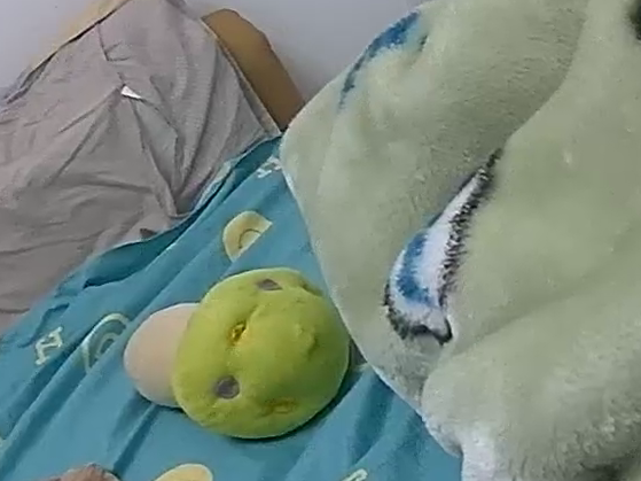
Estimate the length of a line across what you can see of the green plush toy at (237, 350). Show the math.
Physical size ~ 11.1 cm
Endpoints: (208, 293), (280, 436)
Size in the image = sqrt((280 - 208)**2 + (436 - 293)**2) = 160 px
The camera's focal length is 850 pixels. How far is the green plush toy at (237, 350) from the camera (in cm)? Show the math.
Distance from the camera = focal length * physical size / size in the image = 850 * 11.1 / 160 = 59.0 cm
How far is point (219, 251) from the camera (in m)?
0.901
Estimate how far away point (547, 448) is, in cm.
22.2
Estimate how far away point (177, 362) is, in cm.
58.4
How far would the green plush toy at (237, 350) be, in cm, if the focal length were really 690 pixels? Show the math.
Distance from the camera = focal length * physical size / size in the image = 690 * 11.1 / 160 = 47.9 cm
